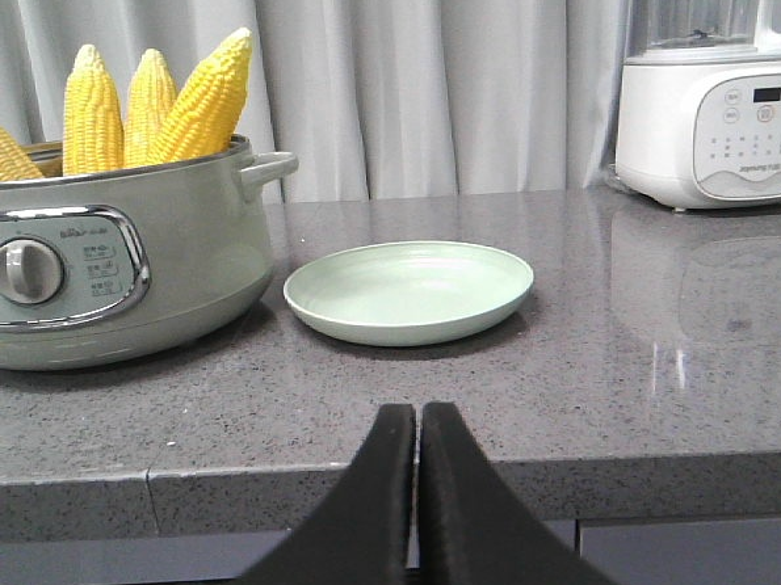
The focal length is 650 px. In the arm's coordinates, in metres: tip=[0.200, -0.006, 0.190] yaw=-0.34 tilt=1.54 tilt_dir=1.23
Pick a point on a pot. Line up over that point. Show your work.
Pot: at (126, 264)
Where the gripper would land: below the image
Error right in the image ≈ -0.184 m
Error up in the image ≈ 0.285 m
Image right, in the arm's axes = (cos(yaw), sin(yaw)) = (cos(-0.34), sin(-0.34)) = (0.943, -0.333)
Image up, in the arm's axes = (-sin(yaw), cos(yaw)) = (0.333, 0.943)
Move = error right * image right + error up * image up = -0.184 * (0.943, -0.333) + 0.285 * (0.333, 0.943) = (-0.079, 0.330) m
New position = tip + move = (0.200, -0.006) + (-0.079, 0.330) = (0.121, 0.324) m
Length of the move = sqrt((-0.079)^2 + 0.330^2) = 0.339 m
Already lined up (within 0.02 m)? 0.339 >= 0.02, so no
